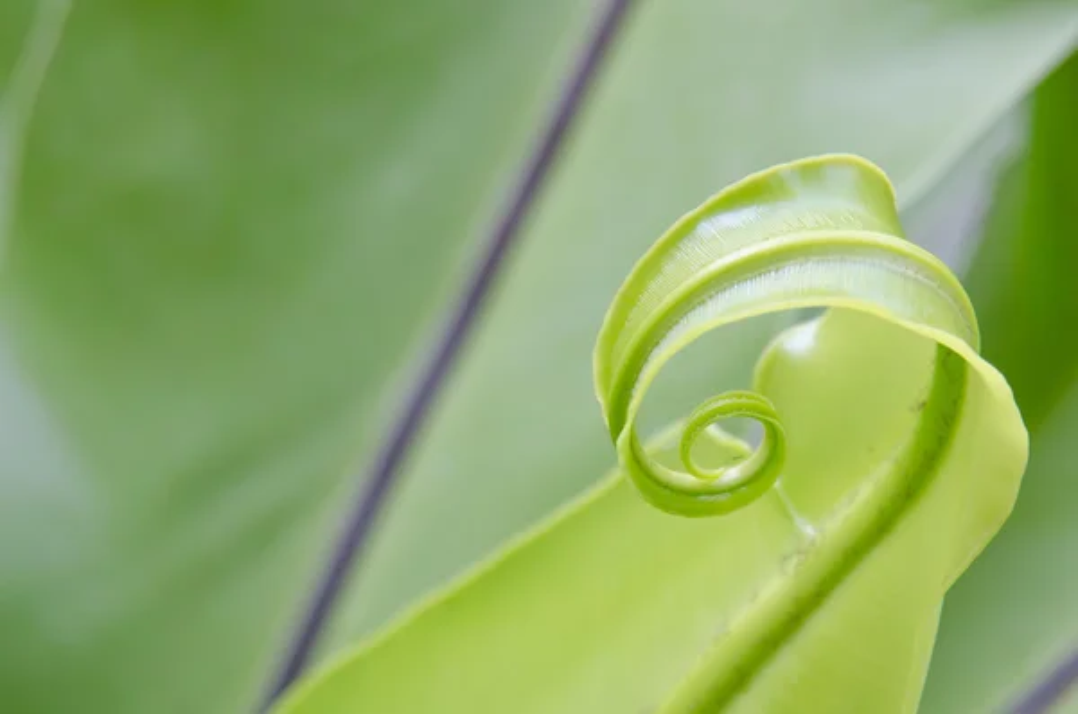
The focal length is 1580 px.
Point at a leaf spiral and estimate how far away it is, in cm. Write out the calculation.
Pixel: (757, 277)
Opposite edges: (609, 432), (893, 209)
Size in pixels = sqrt((893 - 609)**2 + (432 - 209)**2) = 361 px
Physical size ~ 3.8 cm
Distance from the camera = focal length * physical size / size in pixels = 1580 * 3.8 / 361 = 16.6 cm
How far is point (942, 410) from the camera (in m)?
0.179
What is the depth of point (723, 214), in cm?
16.9
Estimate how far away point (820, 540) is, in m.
0.193
